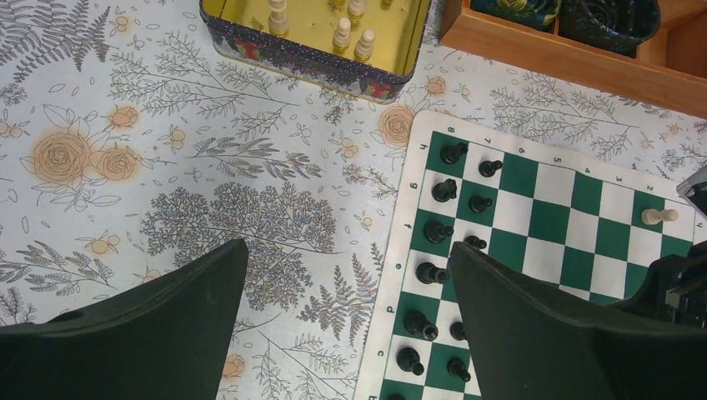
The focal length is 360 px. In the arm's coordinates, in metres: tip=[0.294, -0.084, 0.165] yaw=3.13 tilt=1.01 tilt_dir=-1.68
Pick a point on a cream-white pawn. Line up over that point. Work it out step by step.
Cream-white pawn: pixel (654, 217)
Where the gripper would land: (322, 250)
Gap right in the picture ~ 0.324 m
Gap up in the picture ~ 0.034 m
Picture right, in the arm's axes = (cos(yaw), sin(yaw)) = (cos(3.13), sin(3.13)) = (-1.000, 0.012)
Picture up, in the arm's axes = (-sin(yaw), cos(yaw)) = (-0.012, -1.000)
Move = gap right * picture right + gap up * picture up = 0.324 * (-1.000, 0.012) + 0.034 * (-0.012, -1.000) = (-0.324, -0.030) m
New position = tip + move = (0.294, -0.084) + (-0.324, -0.030) = (-0.030, -0.114) m
Distance to move = sqrt((-0.324)**2 + (-0.030)**2) = 0.325 m
Lined up to begin with (within 0.02 m)? 0.325 >= 0.02, so no
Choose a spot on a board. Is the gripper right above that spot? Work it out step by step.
Board: pixel (560, 228)
Where the gripper would land: (322, 250)
Gap right in the picture ~ 0.227 m
Gap up in the picture ~ 0.022 m
Picture right, in the arm's axes = (cos(yaw), sin(yaw)) = (cos(3.13), sin(3.13)) = (-1.000, 0.012)
Picture up, in the arm's axes = (-sin(yaw), cos(yaw)) = (-0.012, -1.000)
Move = gap right * picture right + gap up * picture up = 0.227 * (-1.000, 0.012) + 0.022 * (-0.012, -1.000) = (-0.227, -0.019) m
New position = tip + move = (0.294, -0.084) + (-0.227, -0.019) = (0.067, -0.103) m
Distance to move = sqrt((-0.227)**2 + (-0.019)**2) = 0.228 m
Lined up (within 0.02 m)? 0.228 >= 0.02, so no
